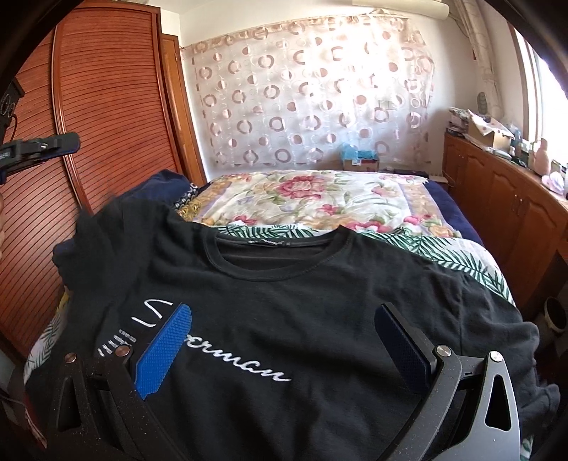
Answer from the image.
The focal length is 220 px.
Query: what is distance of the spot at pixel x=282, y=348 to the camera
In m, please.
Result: About 0.180 m.
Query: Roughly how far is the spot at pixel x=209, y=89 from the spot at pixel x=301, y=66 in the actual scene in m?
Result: About 0.868 m.
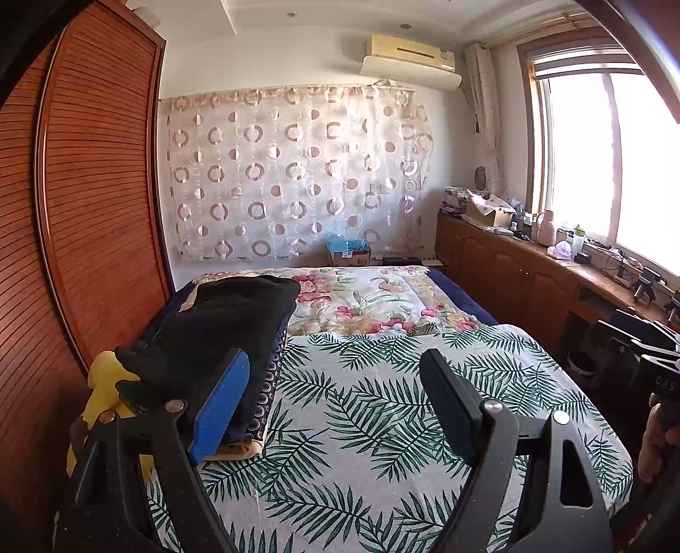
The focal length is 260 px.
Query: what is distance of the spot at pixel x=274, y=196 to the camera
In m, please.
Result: About 1.876 m.
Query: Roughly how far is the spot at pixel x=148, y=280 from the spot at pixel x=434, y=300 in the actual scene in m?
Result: About 1.287 m.
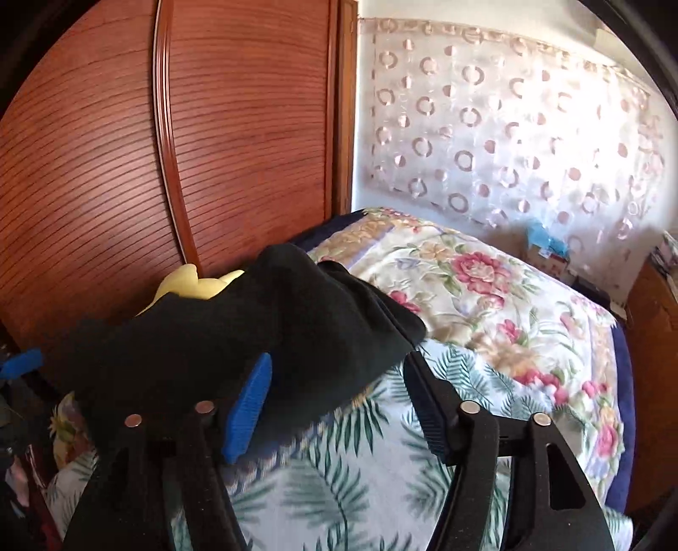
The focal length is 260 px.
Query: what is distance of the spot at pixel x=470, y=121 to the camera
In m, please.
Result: About 1.211 m.
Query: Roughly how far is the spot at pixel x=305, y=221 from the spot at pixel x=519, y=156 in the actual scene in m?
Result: About 1.304 m.
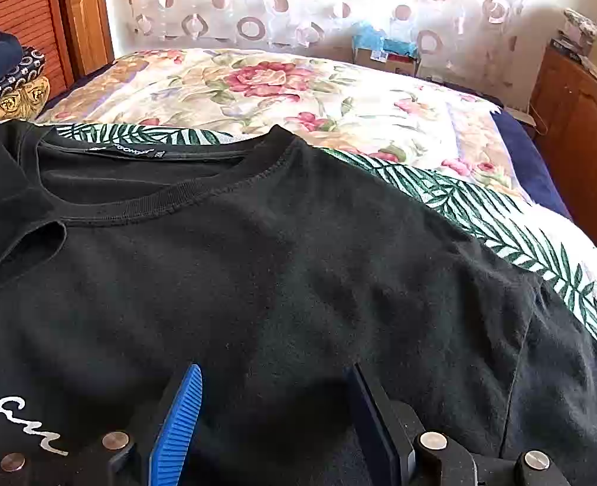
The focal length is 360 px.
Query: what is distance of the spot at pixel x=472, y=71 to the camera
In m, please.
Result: About 1.547 m.
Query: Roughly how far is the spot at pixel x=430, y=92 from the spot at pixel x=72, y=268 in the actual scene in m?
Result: About 1.152 m.
